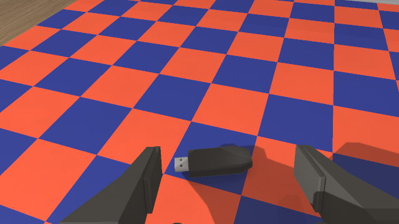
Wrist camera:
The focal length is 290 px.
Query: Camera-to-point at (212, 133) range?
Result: About 16.7 cm.
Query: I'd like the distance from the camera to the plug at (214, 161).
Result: About 14.3 cm.
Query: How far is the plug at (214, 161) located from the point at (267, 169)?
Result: About 2.8 cm.
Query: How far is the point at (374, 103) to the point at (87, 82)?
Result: About 19.2 cm.
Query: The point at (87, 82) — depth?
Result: About 20.7 cm.
